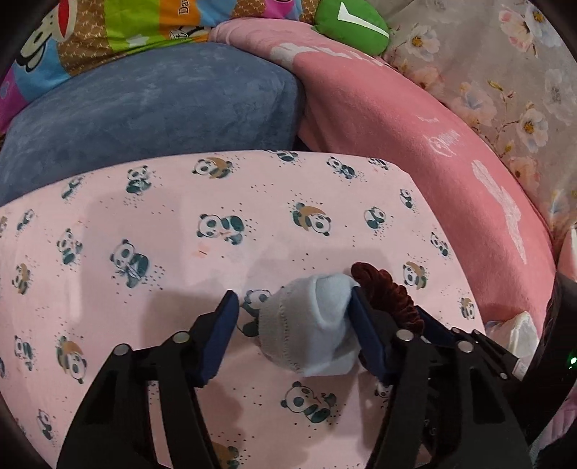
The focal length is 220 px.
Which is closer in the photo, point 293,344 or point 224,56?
point 293,344

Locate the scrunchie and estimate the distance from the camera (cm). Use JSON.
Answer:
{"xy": [386, 288], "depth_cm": 14.3}

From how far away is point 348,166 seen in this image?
246 millimetres

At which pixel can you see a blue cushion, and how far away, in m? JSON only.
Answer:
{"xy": [151, 108], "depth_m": 0.241}

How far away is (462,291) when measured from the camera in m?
0.21

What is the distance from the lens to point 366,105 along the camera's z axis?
33.1cm

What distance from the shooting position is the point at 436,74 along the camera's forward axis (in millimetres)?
595

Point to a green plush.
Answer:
[353, 25]

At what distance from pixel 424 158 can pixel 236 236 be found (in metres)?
0.32

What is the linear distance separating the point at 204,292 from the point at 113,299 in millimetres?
67

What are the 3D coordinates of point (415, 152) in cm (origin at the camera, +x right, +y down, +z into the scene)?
(19.9, -13.7, 30.4)

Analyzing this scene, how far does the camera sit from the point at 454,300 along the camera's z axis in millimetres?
194

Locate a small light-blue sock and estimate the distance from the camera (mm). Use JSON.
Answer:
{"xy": [317, 324], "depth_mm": 95}

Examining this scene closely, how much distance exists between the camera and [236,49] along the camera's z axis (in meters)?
0.43

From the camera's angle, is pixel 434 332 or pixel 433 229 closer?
pixel 434 332

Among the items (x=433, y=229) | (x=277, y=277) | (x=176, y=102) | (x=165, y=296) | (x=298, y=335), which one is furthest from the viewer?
(x=176, y=102)

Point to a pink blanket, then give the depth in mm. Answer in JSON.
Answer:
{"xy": [414, 152], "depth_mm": 306}

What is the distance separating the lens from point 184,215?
153 mm

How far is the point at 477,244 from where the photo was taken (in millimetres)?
279

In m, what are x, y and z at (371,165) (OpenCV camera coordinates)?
(0.100, -0.091, 0.264)

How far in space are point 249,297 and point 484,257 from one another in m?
0.38

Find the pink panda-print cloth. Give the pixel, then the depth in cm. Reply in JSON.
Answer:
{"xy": [180, 224], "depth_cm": 14.9}

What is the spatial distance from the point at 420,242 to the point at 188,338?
0.23m
